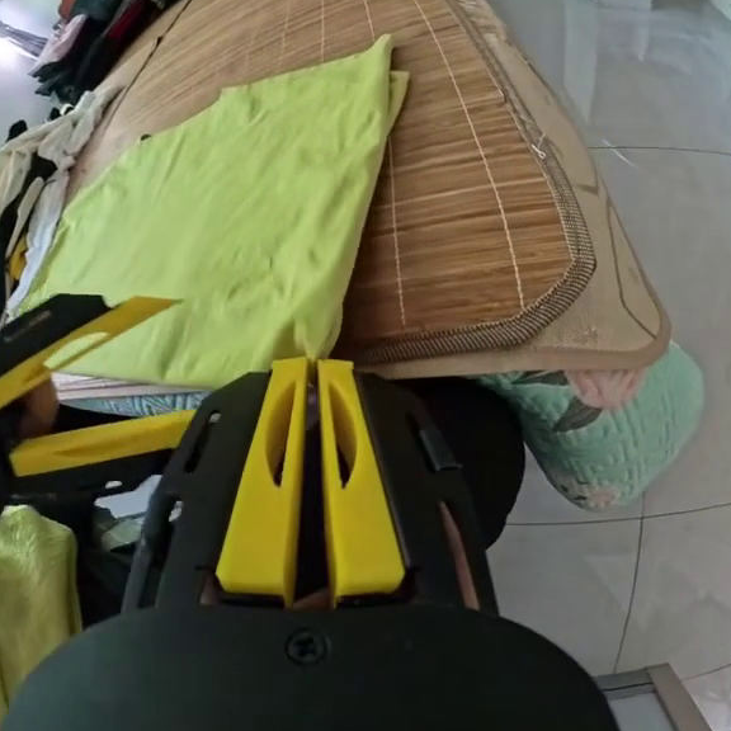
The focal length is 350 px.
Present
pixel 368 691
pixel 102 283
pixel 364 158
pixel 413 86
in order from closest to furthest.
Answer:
pixel 368 691, pixel 364 158, pixel 413 86, pixel 102 283

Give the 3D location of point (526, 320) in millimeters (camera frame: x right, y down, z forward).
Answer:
(87, -24, 181)

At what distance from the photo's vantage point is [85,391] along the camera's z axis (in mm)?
311

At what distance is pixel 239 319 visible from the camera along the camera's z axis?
0.231 m

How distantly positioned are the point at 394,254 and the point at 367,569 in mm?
185

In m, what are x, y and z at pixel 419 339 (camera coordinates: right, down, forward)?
(0.030, -0.015, 0.198)

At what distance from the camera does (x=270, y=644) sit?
4.2 cm

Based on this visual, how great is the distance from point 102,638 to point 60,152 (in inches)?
42.67

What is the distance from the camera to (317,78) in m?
0.311

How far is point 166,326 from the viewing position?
0.255 meters

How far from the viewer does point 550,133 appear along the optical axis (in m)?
0.213

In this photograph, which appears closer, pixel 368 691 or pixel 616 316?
pixel 368 691

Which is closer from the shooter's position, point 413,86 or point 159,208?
point 413,86

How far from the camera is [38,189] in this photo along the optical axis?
52.7 cm

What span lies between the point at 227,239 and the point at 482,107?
0.773ft

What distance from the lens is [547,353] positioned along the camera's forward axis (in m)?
0.187

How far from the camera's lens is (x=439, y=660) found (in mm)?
42

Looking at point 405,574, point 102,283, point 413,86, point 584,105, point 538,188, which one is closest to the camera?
point 405,574

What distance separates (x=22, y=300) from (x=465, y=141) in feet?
2.683

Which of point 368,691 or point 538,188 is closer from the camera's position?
point 368,691

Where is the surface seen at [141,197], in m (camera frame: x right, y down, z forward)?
(-0.292, -0.230, 0.381)

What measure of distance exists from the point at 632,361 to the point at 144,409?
16.81 inches

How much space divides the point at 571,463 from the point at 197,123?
57.9 centimetres
